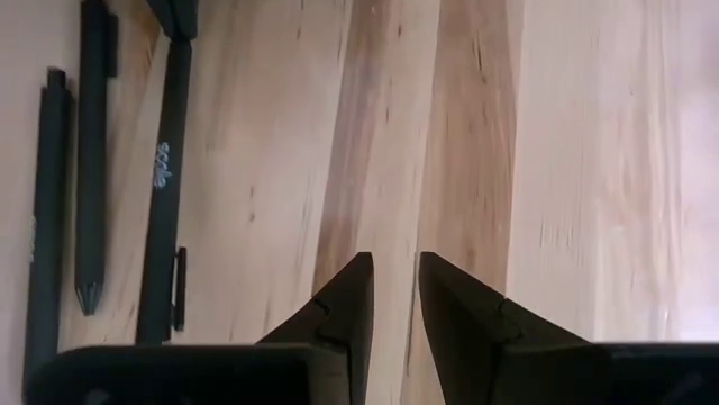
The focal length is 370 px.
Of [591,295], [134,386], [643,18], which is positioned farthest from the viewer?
[643,18]

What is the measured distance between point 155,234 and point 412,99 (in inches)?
5.26

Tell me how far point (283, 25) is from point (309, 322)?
0.533 feet

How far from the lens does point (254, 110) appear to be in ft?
0.573

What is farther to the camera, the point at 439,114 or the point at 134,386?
the point at 439,114

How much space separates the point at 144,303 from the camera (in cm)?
14.7

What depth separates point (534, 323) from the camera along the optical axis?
0.063 meters

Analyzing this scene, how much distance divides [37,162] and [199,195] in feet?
0.214

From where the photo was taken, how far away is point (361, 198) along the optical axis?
0.569ft

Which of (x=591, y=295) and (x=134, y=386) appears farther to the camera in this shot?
(x=591, y=295)

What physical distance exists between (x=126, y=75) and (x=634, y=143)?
0.260m

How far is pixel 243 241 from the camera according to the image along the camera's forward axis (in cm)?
16.5

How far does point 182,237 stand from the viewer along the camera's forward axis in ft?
0.535

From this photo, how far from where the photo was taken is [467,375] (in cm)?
6.9

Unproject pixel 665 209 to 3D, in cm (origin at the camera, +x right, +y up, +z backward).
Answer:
(15.8, -0.3, -18.8)

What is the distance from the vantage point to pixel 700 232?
18.8cm

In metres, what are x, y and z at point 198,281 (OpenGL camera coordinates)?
(-0.074, -0.035, -0.160)
